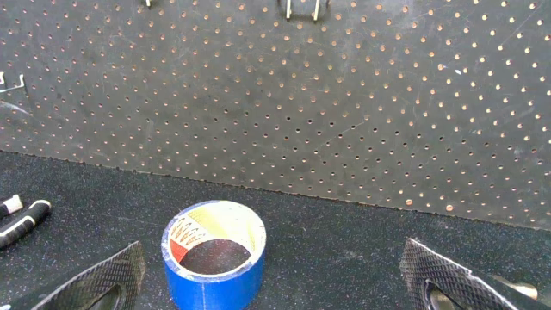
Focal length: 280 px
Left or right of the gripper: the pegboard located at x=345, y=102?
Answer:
Right
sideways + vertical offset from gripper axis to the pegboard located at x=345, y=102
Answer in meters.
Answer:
0.080 m right, 0.027 m down
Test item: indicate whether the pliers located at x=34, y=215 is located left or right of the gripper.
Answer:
Left
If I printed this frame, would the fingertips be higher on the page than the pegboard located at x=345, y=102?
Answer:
No
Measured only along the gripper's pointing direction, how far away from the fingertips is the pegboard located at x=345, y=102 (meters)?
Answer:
Around 0.252 m
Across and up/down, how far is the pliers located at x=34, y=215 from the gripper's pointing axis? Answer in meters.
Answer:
0.258 m left, 0.121 m down
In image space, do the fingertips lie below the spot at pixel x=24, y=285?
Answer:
No
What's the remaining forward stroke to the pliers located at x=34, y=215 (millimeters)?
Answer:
Around 154 mm
